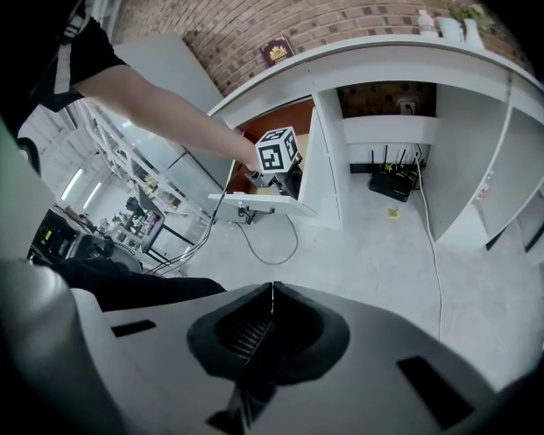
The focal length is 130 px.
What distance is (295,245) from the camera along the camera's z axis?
0.745 m

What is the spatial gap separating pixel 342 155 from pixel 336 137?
137mm

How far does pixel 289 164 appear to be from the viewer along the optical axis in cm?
25.7

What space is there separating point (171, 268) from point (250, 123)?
139.2 centimetres

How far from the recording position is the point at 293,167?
0.312 meters

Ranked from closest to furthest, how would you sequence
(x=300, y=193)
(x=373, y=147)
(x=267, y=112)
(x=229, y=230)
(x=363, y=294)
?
(x=300, y=193)
(x=267, y=112)
(x=363, y=294)
(x=373, y=147)
(x=229, y=230)

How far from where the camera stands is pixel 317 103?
0.848ft

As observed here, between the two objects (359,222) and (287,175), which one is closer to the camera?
(287,175)

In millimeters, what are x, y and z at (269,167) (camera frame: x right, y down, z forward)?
(-6, -106, 271)

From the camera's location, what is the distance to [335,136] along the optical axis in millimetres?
392

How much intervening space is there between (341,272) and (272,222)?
0.523 metres

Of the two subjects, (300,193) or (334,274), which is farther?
(334,274)

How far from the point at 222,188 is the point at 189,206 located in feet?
1.608

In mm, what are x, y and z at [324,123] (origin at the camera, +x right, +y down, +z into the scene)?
(138, -248, 295)

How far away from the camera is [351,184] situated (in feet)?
2.635

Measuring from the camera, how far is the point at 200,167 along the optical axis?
2.159 ft

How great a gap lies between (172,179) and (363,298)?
1338 mm

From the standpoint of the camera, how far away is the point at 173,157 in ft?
1.948

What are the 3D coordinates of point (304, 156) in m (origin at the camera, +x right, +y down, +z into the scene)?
(0.104, -0.197, 0.398)

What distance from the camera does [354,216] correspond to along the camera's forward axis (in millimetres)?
683

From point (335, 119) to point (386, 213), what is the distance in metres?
0.568

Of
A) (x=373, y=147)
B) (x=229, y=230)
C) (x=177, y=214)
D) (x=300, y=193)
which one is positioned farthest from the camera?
(x=177, y=214)
